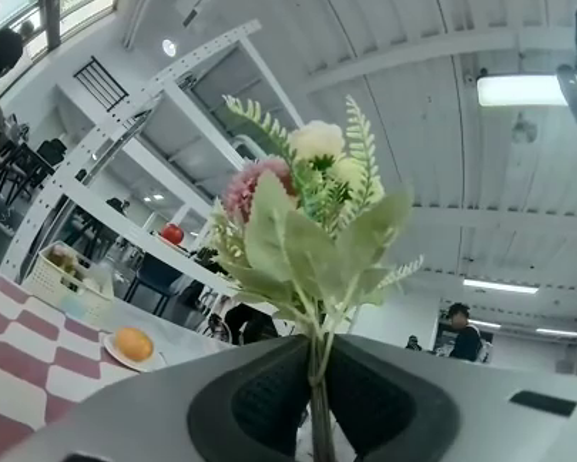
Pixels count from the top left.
How far is the spot at pixel (332, 257) from me, looking through this camera?

approx. 0.3 feet

depth of the spot at pixel (388, 47)

approx. 3.9 feet

From where this photo was taken, how far away is the spot at pixel (388, 133)?

approx. 6.2 feet

How far is the spot at pixel (465, 258) from me, looking through this camera?

approx. 9.6 feet

